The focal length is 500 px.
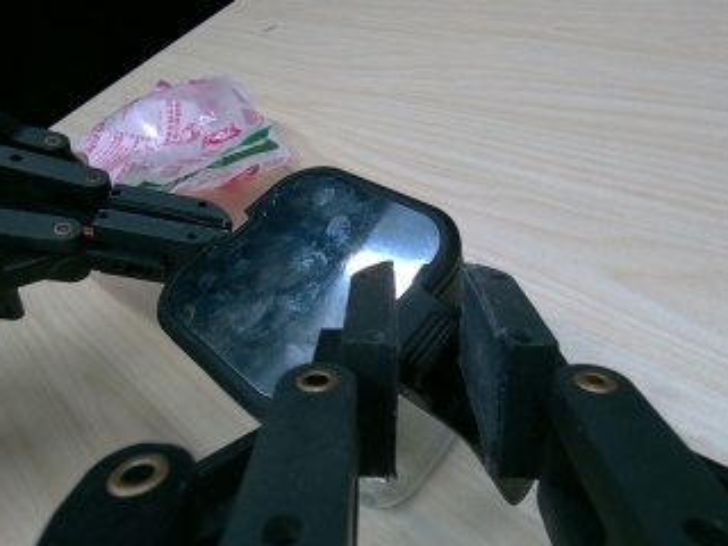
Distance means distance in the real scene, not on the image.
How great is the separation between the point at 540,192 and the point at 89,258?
203mm

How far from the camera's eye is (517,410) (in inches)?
2.88

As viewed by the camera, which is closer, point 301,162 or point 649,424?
point 649,424

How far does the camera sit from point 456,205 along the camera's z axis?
0.856ft

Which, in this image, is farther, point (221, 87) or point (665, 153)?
point (221, 87)

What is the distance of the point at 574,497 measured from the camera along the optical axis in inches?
2.46

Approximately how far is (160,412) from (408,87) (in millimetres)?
258

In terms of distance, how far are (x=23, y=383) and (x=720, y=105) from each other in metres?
0.402

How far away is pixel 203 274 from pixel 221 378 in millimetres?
40

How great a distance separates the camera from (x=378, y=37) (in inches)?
16.05

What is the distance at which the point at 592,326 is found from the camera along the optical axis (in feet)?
0.646

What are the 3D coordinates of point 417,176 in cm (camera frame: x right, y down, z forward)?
(3.1, -5.6, 28.4)

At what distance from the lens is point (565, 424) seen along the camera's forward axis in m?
0.063

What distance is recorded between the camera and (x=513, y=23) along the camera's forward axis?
0.364 metres

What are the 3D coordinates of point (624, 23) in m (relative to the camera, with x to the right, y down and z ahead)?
(0.176, -0.169, 0.324)

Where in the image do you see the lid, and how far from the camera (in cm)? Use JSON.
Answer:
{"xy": [294, 274], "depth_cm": 14.4}

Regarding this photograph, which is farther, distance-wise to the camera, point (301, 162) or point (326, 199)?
point (301, 162)

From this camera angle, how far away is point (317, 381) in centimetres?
7.0
